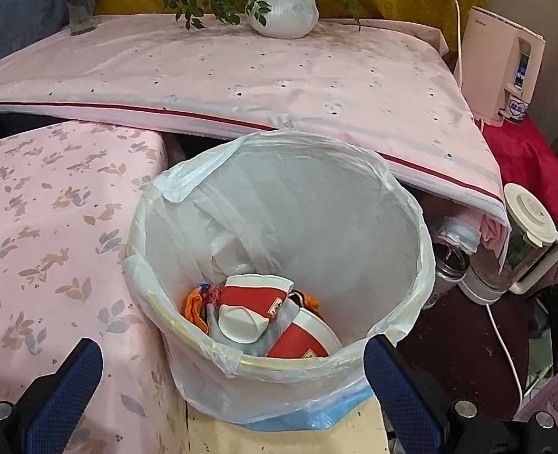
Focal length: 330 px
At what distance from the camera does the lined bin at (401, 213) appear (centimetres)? 29.6 cm
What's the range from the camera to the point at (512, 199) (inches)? 18.5 in
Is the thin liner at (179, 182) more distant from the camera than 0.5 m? No
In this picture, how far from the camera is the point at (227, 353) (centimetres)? 17.7 cm
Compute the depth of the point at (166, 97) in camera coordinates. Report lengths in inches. 14.5 in
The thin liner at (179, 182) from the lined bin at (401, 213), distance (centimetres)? 21.0 cm
